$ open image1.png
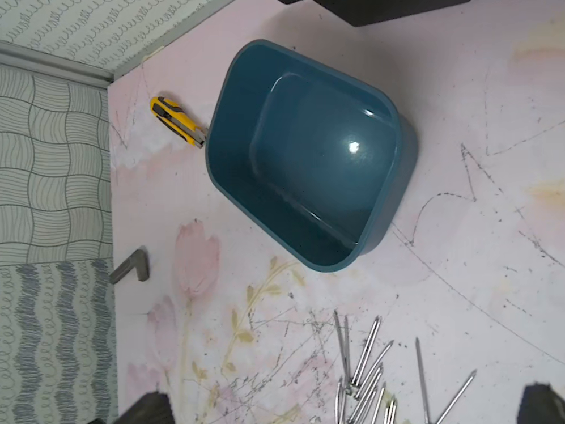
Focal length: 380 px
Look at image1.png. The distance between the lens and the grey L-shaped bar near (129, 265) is 0.705 metres.
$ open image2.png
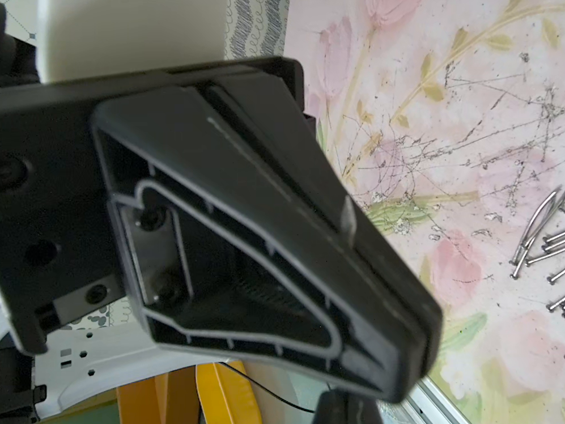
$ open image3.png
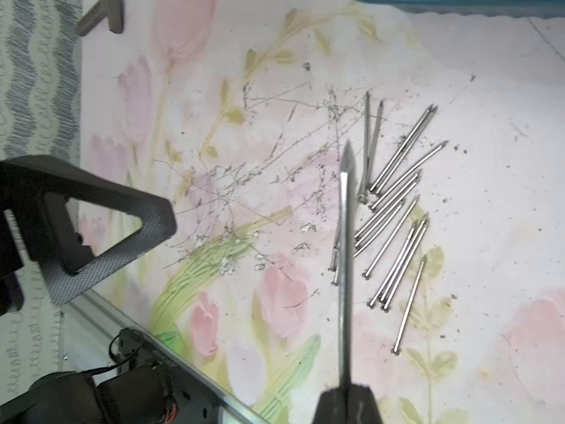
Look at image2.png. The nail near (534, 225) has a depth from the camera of 0.287 metres.
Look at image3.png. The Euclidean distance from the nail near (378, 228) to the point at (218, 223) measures 0.194 metres.
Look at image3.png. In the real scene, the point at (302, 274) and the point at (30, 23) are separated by 0.546 metres, point to point.
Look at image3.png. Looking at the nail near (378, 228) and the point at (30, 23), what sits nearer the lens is the nail near (378, 228).
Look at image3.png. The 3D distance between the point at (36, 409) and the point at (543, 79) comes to 0.498 metres.
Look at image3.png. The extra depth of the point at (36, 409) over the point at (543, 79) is 0.210 metres.
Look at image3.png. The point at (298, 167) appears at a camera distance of 0.336 metres.
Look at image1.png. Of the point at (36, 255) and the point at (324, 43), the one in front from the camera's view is the point at (324, 43).
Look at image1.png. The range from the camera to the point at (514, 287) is 0.292 metres.
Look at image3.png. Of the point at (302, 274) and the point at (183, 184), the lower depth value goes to the point at (302, 274).
